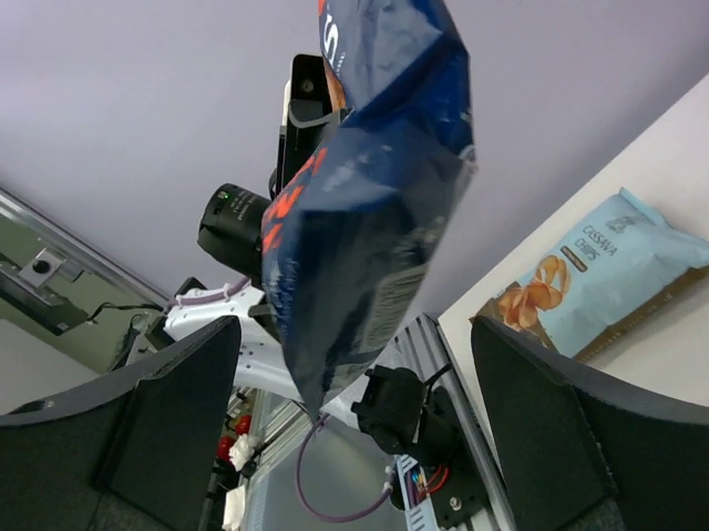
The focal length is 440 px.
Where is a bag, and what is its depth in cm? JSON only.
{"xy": [622, 264], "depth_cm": 44.8}
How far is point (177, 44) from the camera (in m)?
0.641
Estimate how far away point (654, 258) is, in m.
0.426
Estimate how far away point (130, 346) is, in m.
0.733
